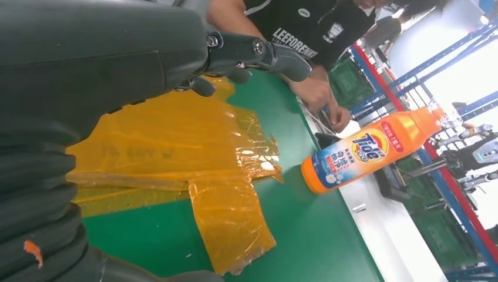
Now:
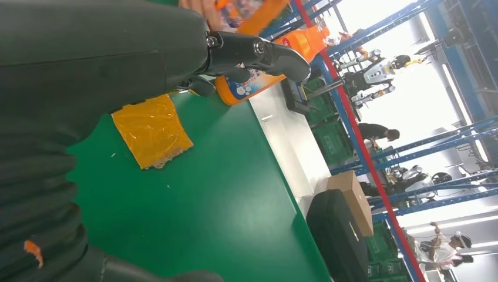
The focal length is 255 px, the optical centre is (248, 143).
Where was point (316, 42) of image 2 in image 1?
[427, 124]
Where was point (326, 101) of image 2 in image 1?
[425, 184]
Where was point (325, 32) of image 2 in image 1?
[439, 113]
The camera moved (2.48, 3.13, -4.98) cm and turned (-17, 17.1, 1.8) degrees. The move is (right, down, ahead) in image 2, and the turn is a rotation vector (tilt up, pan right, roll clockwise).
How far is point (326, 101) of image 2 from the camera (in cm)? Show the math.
In image 1: (425, 184)
Lens distortion: small
Without the rotation = (425, 184) rotated by (17, -17.1, -1.8) degrees = (329, 103)
Parallax in x = 329 - 326 = 3 px, too small to triangulate
Depth ≈ 224.0 cm
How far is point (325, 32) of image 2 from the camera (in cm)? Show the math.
In image 1: (439, 113)
Lens distortion: small
Without the rotation = (439, 113) rotated by (17, -17.1, -1.8) degrees = (347, 38)
Parallax in x = 347 - 325 = 22 px
Pixels from centre = 347 - 248 = 99 px
Depth = (focal length * move right - pixels from centre * move ahead) / parallax = (255 * 2.48 - 99 * (-4.98)) / 22 = (632.4 - (-493.02)) / 22 = 1125.42 / 22 = 51.2 cm
